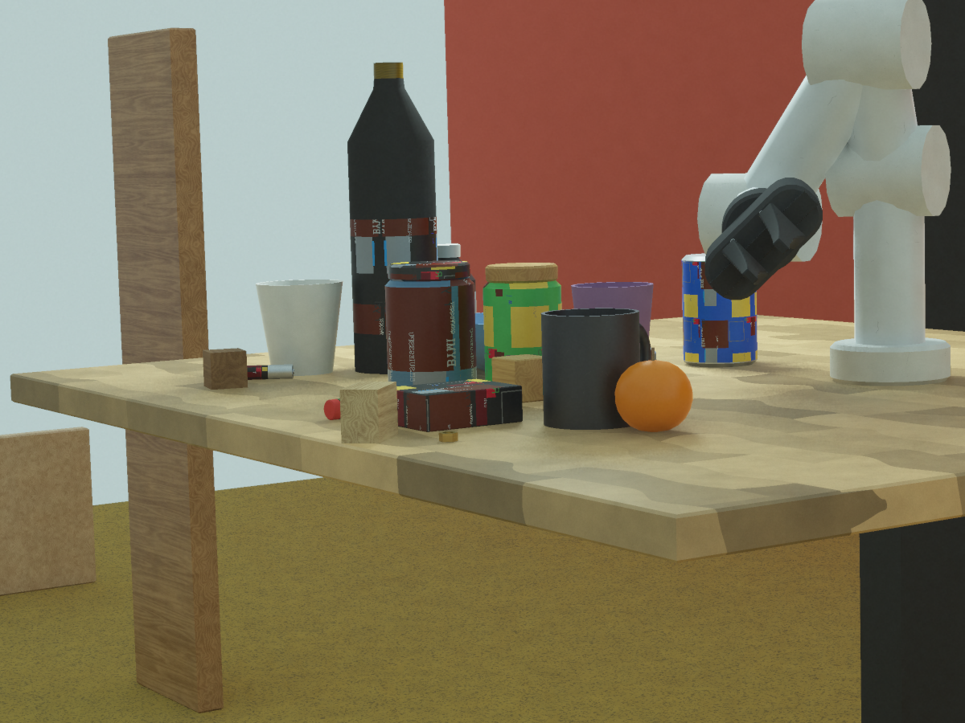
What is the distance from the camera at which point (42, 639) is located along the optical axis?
478.8 centimetres

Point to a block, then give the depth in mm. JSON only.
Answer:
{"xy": [225, 369], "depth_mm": 2046}

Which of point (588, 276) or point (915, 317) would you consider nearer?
point (915, 317)

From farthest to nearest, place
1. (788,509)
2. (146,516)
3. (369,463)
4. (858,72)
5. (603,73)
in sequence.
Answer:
(603,73), (146,516), (858,72), (369,463), (788,509)

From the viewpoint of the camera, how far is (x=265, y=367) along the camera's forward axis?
2117 mm

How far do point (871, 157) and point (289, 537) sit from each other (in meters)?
4.18

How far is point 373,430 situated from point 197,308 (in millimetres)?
2456

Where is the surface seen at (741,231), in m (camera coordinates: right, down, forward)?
(0.220, -0.110, 1.815)

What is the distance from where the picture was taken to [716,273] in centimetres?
182.4

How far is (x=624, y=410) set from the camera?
64.95 inches

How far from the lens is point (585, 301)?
1826 millimetres

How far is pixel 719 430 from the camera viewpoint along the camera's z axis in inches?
65.53

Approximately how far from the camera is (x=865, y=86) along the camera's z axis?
1881 mm

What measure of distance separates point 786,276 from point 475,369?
13.510 feet

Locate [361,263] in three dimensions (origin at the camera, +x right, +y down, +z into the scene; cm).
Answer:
(-12.1, -9.9, 214.1)

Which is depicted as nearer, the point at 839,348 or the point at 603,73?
the point at 839,348

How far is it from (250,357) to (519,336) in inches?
20.27

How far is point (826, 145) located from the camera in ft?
6.28

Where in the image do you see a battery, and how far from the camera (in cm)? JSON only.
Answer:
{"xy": [270, 372], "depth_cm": 211.6}
